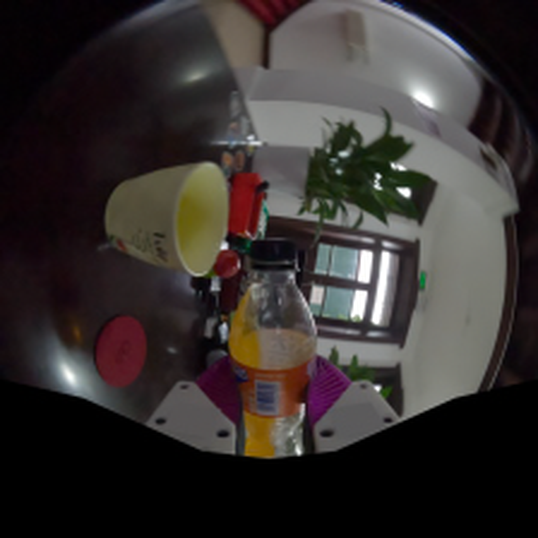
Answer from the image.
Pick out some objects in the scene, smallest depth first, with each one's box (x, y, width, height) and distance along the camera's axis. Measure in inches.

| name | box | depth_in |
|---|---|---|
| yellow paper cup | [106, 163, 122, 113] | 4.7 |
| red round coaster | [96, 317, 51, 70] | 6.9 |
| red container | [228, 173, 36, 65] | 16.8 |
| green potted plant | [298, 108, 134, 135] | 20.1 |
| window | [267, 216, 153, 130] | 136.8 |

